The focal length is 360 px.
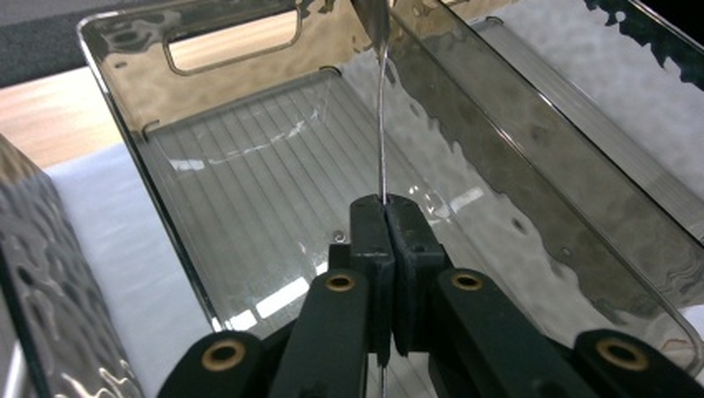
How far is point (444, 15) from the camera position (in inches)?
8.70

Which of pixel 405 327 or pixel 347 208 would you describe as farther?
pixel 347 208

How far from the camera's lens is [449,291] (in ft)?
0.223

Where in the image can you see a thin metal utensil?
(382, 125)

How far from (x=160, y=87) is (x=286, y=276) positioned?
0.137 metres

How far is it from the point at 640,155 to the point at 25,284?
0.391 meters

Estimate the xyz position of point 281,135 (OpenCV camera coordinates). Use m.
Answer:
(-0.048, -0.044, 0.244)

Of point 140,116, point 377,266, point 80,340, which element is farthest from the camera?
point 140,116

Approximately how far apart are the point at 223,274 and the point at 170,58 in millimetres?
127

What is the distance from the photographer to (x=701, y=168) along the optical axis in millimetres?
271

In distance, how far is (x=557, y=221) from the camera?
0.551 feet

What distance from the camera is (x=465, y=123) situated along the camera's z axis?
0.193m

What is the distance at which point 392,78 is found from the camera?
23.2 cm

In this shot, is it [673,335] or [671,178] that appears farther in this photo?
[671,178]

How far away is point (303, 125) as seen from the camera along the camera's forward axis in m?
0.251

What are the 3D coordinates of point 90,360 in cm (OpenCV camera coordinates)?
(-9.6, 5.9, 13.1)

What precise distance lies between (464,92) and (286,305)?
0.478ft

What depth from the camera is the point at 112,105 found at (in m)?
0.146
